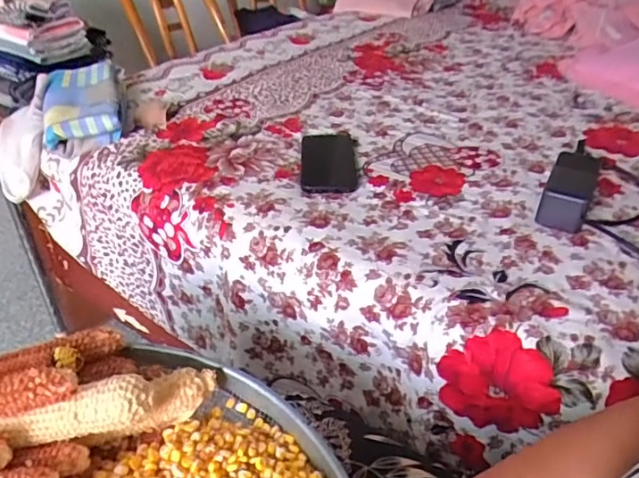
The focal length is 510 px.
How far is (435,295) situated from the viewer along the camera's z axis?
1.696ft

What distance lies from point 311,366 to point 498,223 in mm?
296

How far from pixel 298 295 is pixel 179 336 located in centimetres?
28.9

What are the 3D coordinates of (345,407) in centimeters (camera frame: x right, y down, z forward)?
(3.4, 21.5, 65.2)

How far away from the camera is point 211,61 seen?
40.63 inches

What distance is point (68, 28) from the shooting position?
126.6cm

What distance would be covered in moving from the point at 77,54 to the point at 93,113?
68.6cm

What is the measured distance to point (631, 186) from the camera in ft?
2.23

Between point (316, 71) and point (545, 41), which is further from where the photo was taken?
point (545, 41)

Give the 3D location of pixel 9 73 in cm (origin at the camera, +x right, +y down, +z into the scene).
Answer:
(-74.1, -39.6, 121.9)

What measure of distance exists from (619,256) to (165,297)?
23.64 inches

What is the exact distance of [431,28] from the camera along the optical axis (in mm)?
1236

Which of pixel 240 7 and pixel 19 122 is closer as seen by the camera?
pixel 19 122

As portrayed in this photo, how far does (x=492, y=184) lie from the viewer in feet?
2.25

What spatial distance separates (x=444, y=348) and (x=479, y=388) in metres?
0.05

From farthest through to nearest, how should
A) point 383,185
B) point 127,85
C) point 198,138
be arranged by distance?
point 127,85 > point 198,138 > point 383,185

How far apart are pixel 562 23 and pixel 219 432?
1182 millimetres

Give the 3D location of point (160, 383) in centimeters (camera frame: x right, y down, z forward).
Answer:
(-14.6, 13.3, 46.7)

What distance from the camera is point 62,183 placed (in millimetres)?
784

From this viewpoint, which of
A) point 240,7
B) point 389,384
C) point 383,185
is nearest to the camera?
point 389,384

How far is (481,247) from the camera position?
57.7 cm

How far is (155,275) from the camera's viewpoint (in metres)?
0.75
